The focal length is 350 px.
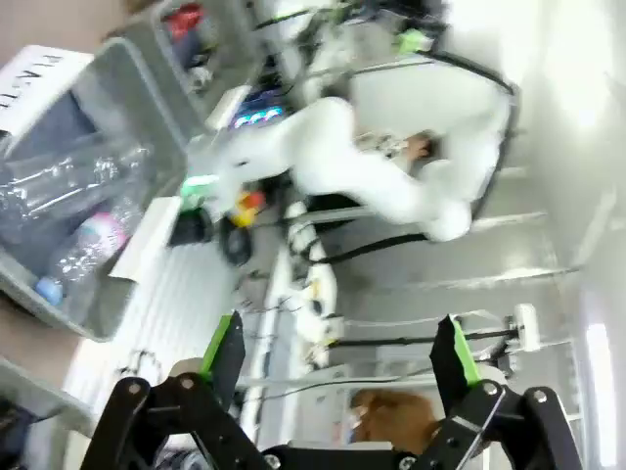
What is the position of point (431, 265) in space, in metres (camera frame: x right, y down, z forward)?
(1.001, 0.216, 2.871)

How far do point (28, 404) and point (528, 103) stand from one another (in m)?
3.525

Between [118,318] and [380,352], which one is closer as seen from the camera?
[118,318]

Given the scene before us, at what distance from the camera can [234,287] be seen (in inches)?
40.01

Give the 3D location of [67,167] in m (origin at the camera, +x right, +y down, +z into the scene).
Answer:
(-0.295, -0.087, 0.348)

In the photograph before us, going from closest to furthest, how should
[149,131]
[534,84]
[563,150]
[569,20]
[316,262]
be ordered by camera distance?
[149,131] → [316,262] → [569,20] → [563,150] → [534,84]

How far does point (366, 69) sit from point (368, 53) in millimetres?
169

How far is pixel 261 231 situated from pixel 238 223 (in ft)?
0.647

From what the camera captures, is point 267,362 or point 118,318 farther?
point 267,362

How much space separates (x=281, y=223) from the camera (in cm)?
120.3

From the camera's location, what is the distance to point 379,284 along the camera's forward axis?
115.62 inches

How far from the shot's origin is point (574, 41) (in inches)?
63.96

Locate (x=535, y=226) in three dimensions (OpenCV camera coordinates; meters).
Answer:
(1.969, -0.119, 2.712)

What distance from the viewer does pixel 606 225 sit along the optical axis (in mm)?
1755

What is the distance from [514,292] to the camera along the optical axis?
248.3 cm

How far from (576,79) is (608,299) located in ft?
4.932

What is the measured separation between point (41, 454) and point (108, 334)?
16.8cm

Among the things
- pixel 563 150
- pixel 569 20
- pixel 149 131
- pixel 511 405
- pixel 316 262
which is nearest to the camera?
pixel 511 405

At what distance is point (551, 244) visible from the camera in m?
2.569

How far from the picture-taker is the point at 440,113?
125.53 inches

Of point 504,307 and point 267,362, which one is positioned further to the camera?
point 504,307

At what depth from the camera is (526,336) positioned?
478mm

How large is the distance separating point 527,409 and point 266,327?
919mm
